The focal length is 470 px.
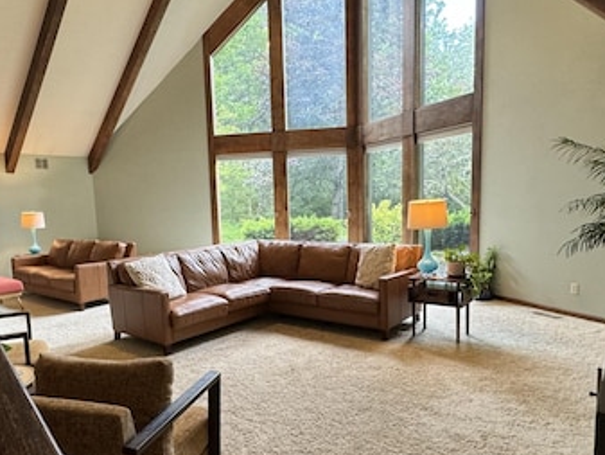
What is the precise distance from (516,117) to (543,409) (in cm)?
339

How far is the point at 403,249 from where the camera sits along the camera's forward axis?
16.3 ft

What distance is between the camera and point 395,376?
11.5 ft

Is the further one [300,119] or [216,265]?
[300,119]

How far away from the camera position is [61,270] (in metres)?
6.48

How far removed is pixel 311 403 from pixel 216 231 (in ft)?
17.1

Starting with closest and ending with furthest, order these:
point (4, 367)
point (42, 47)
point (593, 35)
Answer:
point (4, 367)
point (593, 35)
point (42, 47)

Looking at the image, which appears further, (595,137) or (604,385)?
(595,137)

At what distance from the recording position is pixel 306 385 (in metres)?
3.32

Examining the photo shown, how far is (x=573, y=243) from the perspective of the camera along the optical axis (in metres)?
4.72

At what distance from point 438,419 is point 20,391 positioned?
2677 millimetres

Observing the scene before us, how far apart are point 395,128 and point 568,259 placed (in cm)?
262

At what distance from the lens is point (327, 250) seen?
5.46m

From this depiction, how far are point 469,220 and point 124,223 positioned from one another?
5.81 metres

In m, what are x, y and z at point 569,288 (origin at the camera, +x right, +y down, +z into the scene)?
(2.67, 0.64, 5.07)

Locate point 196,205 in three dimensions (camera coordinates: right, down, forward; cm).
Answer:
(-186, -35, 798)

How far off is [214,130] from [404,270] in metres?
4.49

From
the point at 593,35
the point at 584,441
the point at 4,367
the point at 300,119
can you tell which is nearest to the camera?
the point at 4,367

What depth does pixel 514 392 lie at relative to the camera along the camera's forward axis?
3222mm

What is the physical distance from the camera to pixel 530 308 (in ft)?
17.5

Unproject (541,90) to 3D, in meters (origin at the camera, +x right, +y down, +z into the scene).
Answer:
(2.39, -1.37, 5.19)

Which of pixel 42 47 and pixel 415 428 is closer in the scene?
pixel 415 428

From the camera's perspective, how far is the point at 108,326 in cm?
496
